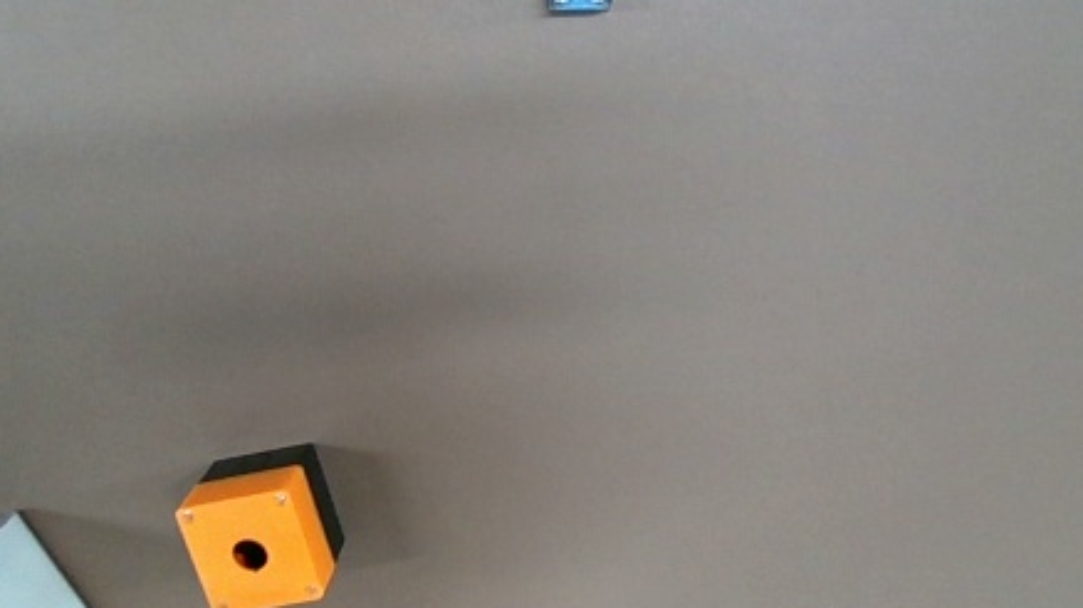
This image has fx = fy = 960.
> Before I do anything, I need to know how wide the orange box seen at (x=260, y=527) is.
92 mm
